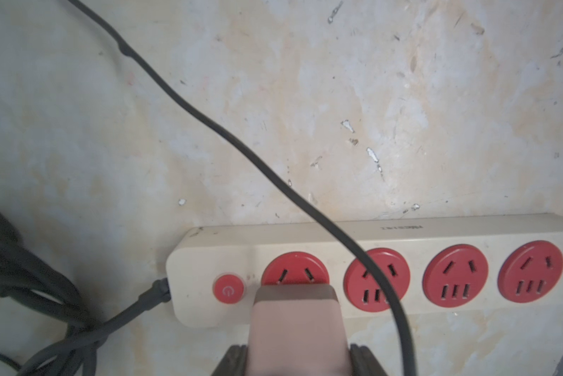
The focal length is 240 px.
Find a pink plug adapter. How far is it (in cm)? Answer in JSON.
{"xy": [297, 345], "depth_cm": 8.4}
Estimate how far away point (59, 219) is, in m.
0.131
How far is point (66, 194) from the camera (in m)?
0.127
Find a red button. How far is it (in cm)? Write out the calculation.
Pixel: (228, 289)
Endpoints: (214, 284), (243, 293)
Span in the image = √((243 − 214)² + (293 − 284)²) = 30 px
Actual span ≈ 1.5 cm
Distance from the camera = focal length × actual span ÷ span in the image = 240 × 1.5 ÷ 30 = 12.0 cm
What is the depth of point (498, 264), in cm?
13.2
